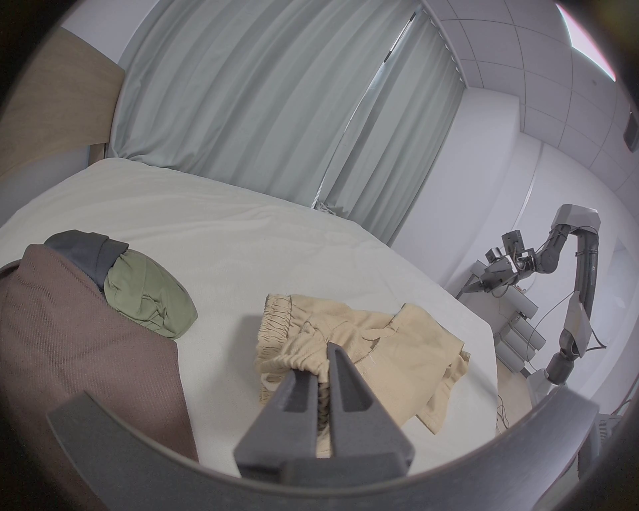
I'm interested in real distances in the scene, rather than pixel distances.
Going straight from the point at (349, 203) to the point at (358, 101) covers 86 centimetres.
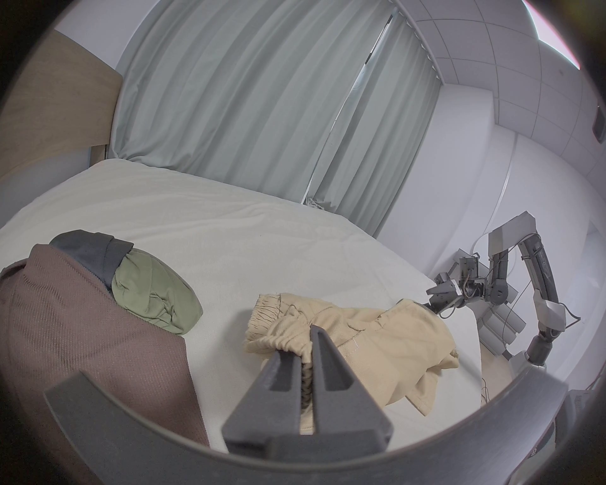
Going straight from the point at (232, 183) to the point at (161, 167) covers 46 centimetres.
